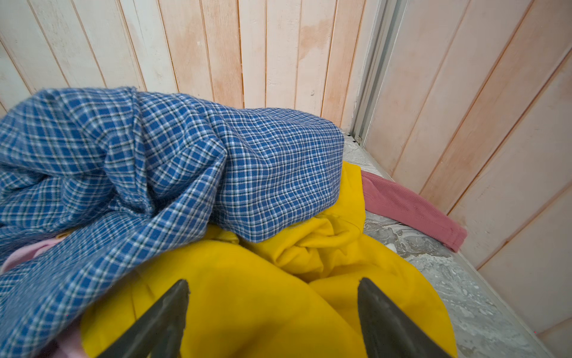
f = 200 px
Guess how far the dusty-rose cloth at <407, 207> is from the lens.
10.4 in

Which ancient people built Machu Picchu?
The Inca built Machu Picchu.

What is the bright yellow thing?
It is a crumpled piece of cloth.

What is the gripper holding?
Nothing that can be seen.

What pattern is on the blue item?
It has a checked pattern with white lines.

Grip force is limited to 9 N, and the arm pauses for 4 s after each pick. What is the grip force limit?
The grip force limit is 9 N.

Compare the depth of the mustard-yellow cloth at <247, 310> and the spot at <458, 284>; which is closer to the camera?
The mustard-yellow cloth

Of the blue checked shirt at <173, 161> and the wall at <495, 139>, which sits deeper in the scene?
The wall

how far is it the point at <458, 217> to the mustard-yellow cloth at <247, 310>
13.3 in

